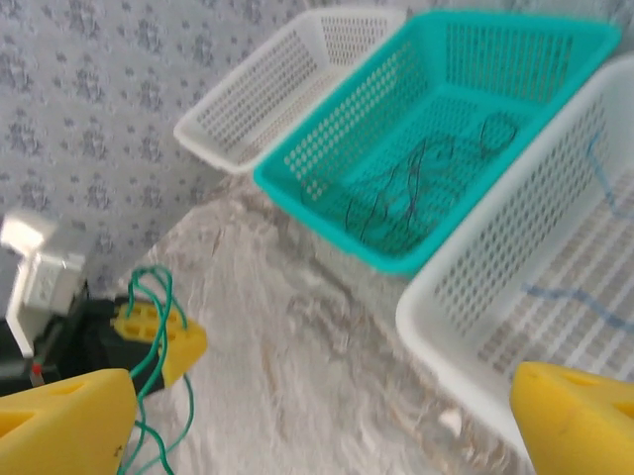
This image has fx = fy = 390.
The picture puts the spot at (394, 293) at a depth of 430mm.
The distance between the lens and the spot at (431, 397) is 357mm.
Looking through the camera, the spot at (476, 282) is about 351mm away.
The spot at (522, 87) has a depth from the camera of 489mm.
